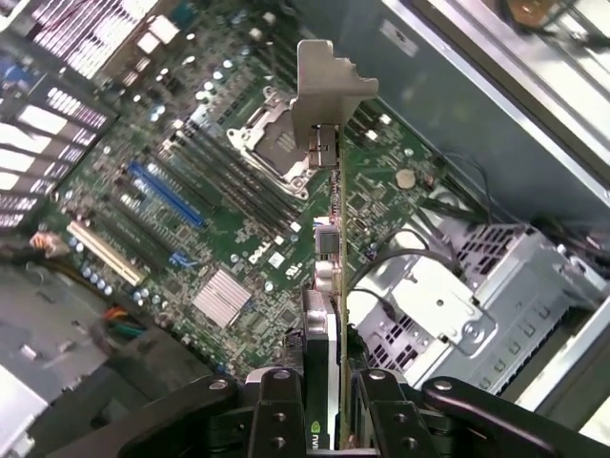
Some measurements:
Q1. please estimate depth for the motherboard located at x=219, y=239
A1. Approximately 37.4cm.

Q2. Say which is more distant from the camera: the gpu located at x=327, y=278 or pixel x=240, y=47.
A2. Pixel x=240, y=47.

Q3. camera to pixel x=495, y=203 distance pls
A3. Approximately 37.5cm.

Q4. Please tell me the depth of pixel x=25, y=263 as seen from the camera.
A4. Approximately 32.6cm.

